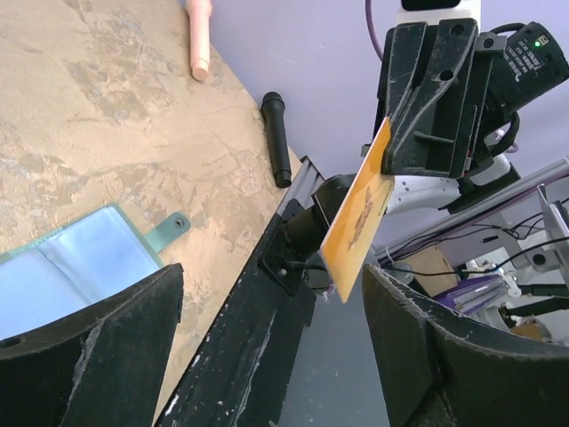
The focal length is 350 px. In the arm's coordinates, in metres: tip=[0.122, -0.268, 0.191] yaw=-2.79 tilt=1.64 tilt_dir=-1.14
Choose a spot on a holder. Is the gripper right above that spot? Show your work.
Holder: pixel (71, 267)
Spot straight below the gripper: (78, 387)
Error right in the image ≈ -0.042 m
Error up in the image ≈ 0.072 m
Image right, in the arm's axes = (cos(yaw), sin(yaw)) = (cos(-2.79), sin(-2.79)) = (-0.939, -0.344)
Image up, in the arm's axes = (-sin(yaw), cos(yaw)) = (0.344, -0.939)
Move = error right · image right + error up · image up = -0.042 · (-0.939, -0.344) + 0.072 · (0.344, -0.939) = (0.064, -0.053) m
New position = tip + move = (0.122, -0.268) + (0.064, -0.053) = (0.186, -0.321) m
Length of the move = √(0.064² + (-0.053)²) = 0.083 m
Lined up (within 0.02 m)? 0.083 ≥ 0.02, so no
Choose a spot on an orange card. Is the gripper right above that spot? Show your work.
Orange card: pixel (360, 213)
Spot straight below the gripper: (78, 387)
Error right in the image ≈ 0.026 m
Error up in the image ≈ 0.033 m
Image right, in the arm's axes = (cos(yaw), sin(yaw)) = (cos(-2.79), sin(-2.79)) = (-0.939, -0.344)
Image up, in the arm's axes = (-sin(yaw), cos(yaw)) = (0.344, -0.939)
Move = error right · image right + error up · image up = 0.026 · (-0.939, -0.344) + 0.033 · (0.344, -0.939) = (-0.013, -0.040) m
New position = tip + move = (0.122, -0.268) + (-0.013, -0.040) = (0.109, -0.308) m
Length of the move = √((-0.013)² + (-0.040)²) = 0.042 m
Lined up (within 0.02 m)? 0.042 ≥ 0.02, so no
